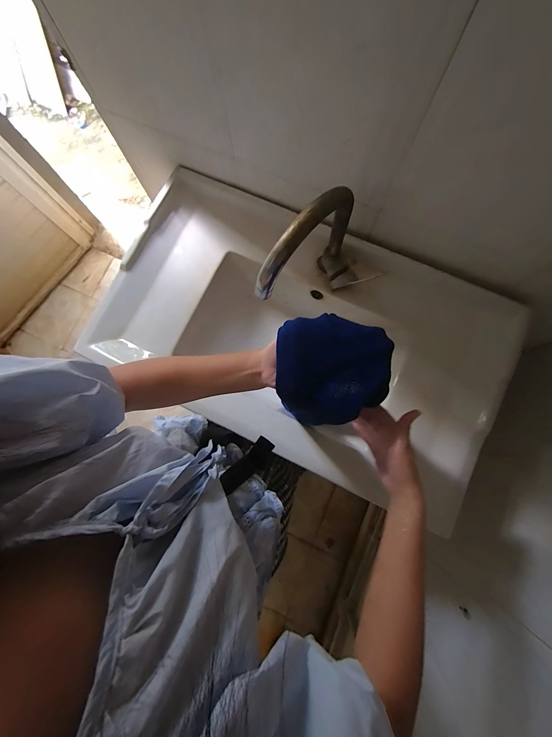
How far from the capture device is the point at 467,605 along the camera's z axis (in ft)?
1.880

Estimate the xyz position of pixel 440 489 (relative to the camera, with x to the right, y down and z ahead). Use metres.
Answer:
(0.305, 0.223, 0.518)

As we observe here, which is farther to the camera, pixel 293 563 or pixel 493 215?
pixel 293 563

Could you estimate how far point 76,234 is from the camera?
53.75 inches

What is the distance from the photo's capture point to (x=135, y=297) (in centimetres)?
60.0

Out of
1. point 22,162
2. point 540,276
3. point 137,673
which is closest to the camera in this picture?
point 137,673

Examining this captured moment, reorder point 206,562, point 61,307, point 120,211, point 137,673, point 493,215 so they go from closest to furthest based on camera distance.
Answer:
point 137,673, point 206,562, point 493,215, point 61,307, point 120,211

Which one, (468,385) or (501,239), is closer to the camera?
(501,239)

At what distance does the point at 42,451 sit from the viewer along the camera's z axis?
19.1 cm

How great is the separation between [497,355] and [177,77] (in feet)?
2.500

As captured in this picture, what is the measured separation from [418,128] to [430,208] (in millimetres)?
140

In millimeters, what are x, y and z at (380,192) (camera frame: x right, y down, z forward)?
(176, -296, 471)

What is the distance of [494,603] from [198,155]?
1.076 meters

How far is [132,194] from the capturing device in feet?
5.226

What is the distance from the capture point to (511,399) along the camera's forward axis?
660 millimetres

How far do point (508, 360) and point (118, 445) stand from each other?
65.3cm

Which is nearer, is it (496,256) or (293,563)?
(496,256)

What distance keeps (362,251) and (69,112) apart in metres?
2.243

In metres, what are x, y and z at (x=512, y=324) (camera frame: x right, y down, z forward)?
(0.461, -0.086, 0.544)

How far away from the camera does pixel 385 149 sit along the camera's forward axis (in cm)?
41.8

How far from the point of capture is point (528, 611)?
1.535ft

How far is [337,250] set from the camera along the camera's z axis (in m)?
0.526

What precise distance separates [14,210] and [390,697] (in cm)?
169.6
